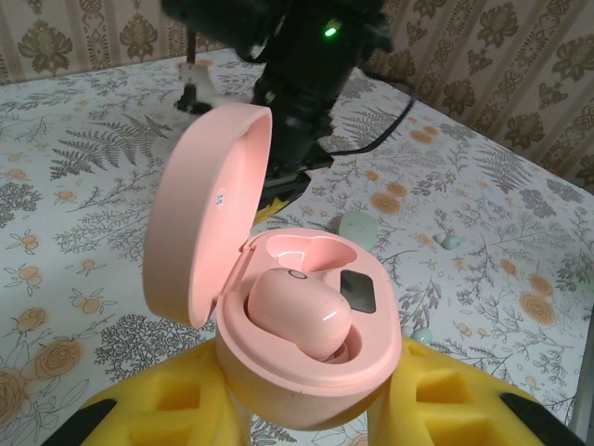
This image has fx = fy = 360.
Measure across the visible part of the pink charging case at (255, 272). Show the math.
True span ≈ 5.8 cm
Edge pixels: (171, 156), (358, 414)
Apparent span = √((358 - 171)² + (414 - 156)²) = 319 px
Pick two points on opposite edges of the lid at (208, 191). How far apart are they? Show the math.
True span ≈ 4.5 cm
Edge pixels: (171, 318), (235, 104)
Apparent span = √((235 - 171)² + (318 - 104)²) = 223 px
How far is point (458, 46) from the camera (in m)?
0.691
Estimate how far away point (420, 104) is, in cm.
71.1
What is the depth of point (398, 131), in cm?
60.9
